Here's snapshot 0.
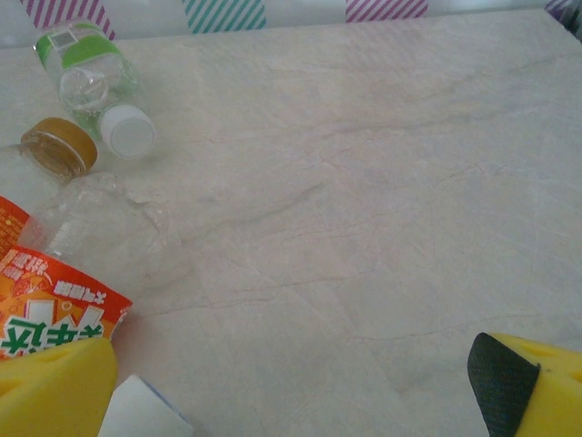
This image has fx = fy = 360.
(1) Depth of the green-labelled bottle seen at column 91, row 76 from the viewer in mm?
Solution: 241
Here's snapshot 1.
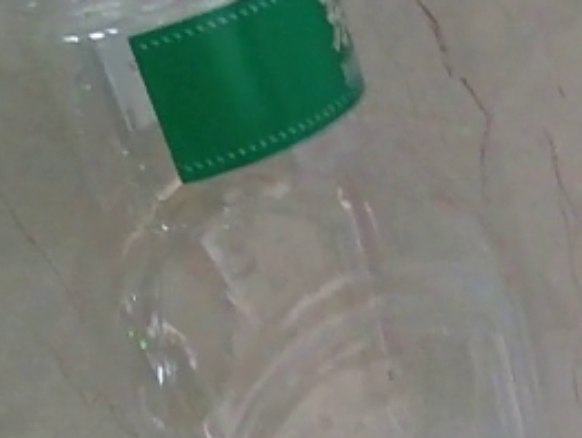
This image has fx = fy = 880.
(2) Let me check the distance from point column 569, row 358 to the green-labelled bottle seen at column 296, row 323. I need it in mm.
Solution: 71
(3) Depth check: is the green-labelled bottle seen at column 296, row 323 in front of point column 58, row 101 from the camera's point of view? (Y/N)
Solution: N.
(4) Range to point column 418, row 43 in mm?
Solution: 162
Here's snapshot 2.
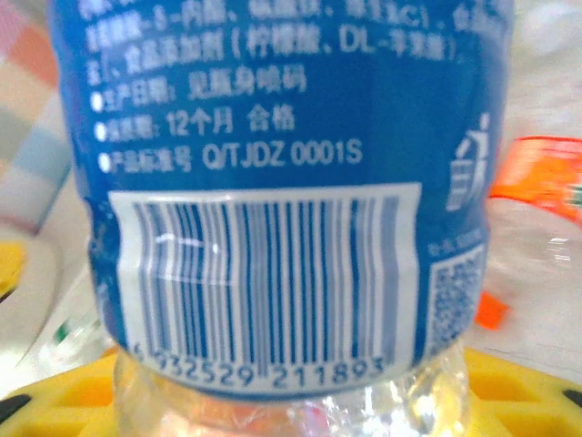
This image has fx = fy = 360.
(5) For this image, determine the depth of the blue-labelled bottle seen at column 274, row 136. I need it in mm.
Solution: 51
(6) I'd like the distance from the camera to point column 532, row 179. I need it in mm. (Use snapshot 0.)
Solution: 220
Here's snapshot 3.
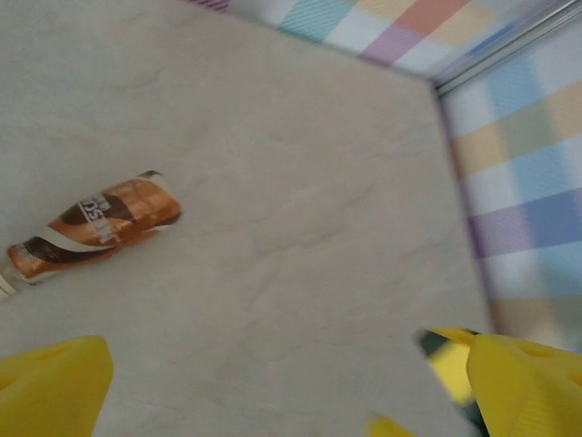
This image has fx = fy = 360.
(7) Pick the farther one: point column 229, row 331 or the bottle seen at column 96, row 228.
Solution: point column 229, row 331
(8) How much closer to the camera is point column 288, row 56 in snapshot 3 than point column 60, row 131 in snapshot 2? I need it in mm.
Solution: 181
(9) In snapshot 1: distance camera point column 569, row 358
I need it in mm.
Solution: 199
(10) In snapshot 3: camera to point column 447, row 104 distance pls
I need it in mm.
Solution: 802
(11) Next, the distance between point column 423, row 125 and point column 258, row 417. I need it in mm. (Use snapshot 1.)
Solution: 66
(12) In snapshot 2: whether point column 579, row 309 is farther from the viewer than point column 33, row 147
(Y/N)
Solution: N.
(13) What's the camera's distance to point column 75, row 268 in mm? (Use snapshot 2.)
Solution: 517
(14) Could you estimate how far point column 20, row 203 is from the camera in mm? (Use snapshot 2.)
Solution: 669
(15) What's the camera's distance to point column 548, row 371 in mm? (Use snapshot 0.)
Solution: 68
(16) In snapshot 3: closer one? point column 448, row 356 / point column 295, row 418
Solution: point column 448, row 356
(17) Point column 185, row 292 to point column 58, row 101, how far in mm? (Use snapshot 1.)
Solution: 41
